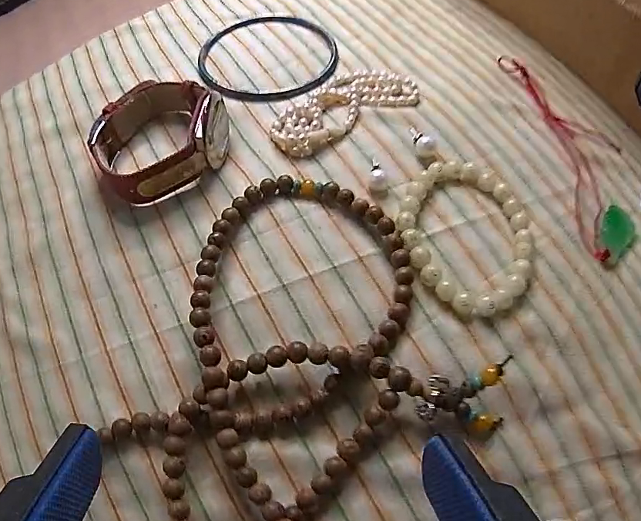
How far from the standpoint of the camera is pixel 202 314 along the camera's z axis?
0.142 meters

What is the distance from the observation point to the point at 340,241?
0.168 meters

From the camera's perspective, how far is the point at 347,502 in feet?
0.418

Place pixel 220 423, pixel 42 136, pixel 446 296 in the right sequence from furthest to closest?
pixel 42 136
pixel 446 296
pixel 220 423

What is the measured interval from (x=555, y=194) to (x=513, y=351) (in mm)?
75

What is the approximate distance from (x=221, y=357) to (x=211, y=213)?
6.1 centimetres

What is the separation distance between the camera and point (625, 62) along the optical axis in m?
0.183

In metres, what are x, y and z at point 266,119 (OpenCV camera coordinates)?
(-0.022, -0.062, 0.202)

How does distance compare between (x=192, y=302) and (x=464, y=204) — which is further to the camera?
(x=464, y=204)

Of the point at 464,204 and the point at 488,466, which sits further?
the point at 464,204

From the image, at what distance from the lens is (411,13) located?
9.67 inches

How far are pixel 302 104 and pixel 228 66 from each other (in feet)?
0.152

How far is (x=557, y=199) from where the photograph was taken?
0.597ft

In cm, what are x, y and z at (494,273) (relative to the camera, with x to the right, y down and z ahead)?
(6.3, 0.4, 16.4)

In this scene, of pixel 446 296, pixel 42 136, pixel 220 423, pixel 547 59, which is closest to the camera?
pixel 220 423

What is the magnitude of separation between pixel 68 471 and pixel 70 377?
6.9 centimetres

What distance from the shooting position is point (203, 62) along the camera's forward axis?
0.218 m

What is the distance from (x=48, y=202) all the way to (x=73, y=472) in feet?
0.445

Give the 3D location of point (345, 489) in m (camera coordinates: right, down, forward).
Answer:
(0.009, 0.067, 0.129)

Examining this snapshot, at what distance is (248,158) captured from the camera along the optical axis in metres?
0.189

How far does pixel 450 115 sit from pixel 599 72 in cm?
9.6

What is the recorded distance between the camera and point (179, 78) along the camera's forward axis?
21.5 cm

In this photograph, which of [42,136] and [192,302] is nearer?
[192,302]
